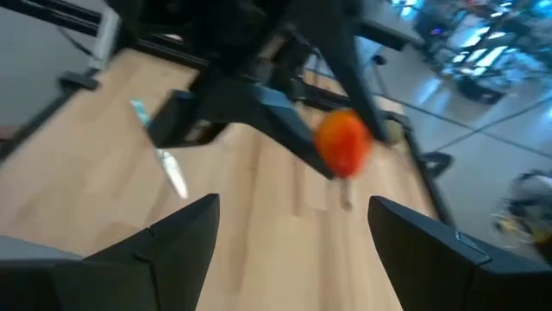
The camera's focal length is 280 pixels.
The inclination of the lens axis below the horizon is 42 deg.
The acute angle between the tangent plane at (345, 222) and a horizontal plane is 0 deg.
